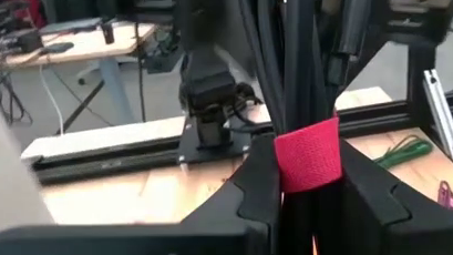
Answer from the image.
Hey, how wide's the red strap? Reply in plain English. It measures about 15mm.
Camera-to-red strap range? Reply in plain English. I'd estimate 84mm.
